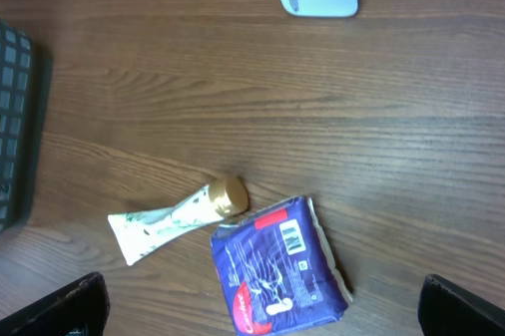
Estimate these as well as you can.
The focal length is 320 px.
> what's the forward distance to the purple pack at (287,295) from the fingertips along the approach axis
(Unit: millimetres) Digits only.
176
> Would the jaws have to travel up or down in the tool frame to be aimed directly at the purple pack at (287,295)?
down
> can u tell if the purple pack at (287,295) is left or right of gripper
right
